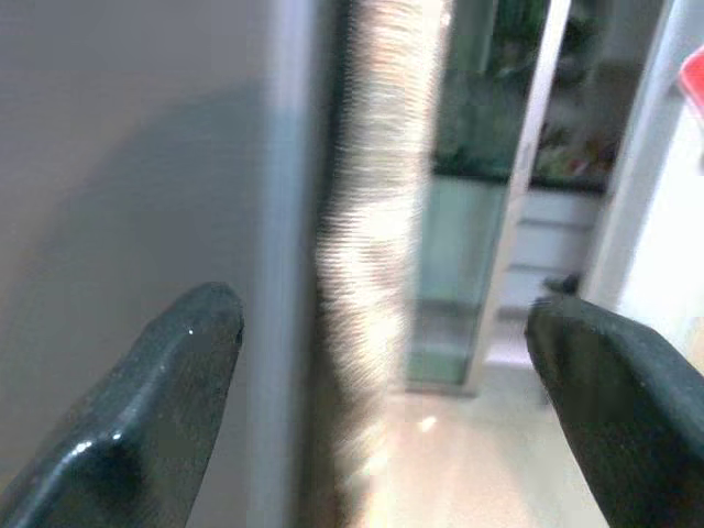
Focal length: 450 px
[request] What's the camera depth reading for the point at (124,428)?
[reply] 5.8 centimeters
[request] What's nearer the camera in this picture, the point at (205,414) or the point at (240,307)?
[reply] the point at (205,414)
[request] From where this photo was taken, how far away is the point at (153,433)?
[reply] 6.1 centimeters
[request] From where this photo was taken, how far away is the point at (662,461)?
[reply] 6.1 centimeters
